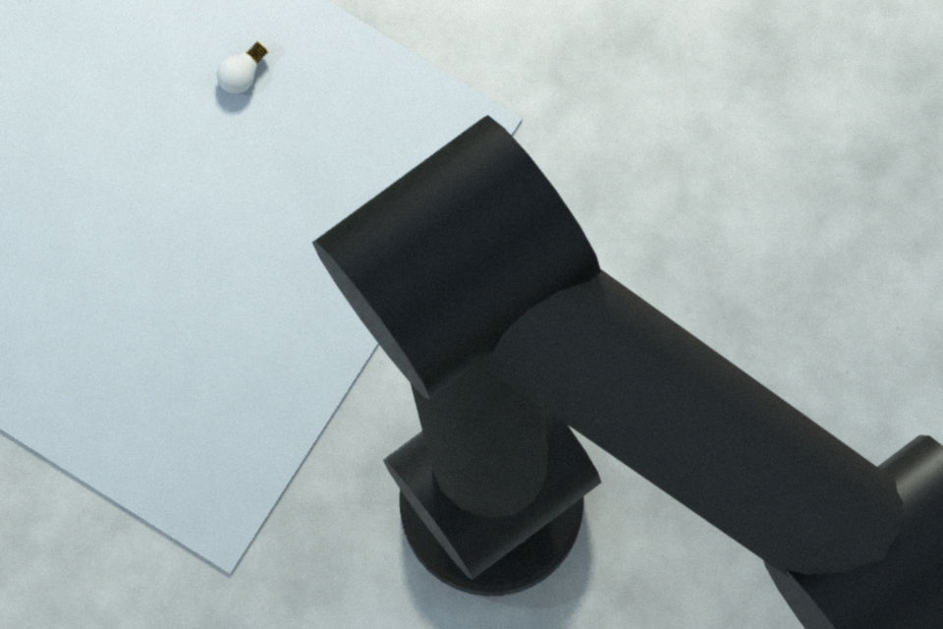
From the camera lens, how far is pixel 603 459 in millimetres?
2385

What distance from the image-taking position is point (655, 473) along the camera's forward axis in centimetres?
171.3

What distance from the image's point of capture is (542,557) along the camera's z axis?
2338 millimetres

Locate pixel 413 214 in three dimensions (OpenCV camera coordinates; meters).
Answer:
(-0.027, -0.046, 1.639)

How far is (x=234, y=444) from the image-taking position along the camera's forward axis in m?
2.385

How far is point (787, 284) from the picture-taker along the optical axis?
94.73 inches

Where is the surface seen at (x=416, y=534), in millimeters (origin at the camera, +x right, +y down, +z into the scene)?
(-36, 144, 2341)

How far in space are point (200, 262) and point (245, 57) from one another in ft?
0.466

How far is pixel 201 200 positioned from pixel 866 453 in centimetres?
47.9

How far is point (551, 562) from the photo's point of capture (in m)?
2.338

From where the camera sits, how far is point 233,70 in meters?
2.406

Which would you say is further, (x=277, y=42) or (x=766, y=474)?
(x=277, y=42)

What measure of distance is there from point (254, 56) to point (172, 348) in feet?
0.674

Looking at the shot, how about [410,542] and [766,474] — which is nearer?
[766,474]

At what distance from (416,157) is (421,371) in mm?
791

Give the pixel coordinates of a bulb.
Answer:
(240, 69)

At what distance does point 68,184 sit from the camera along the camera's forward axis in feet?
7.931

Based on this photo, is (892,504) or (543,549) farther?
(543,549)
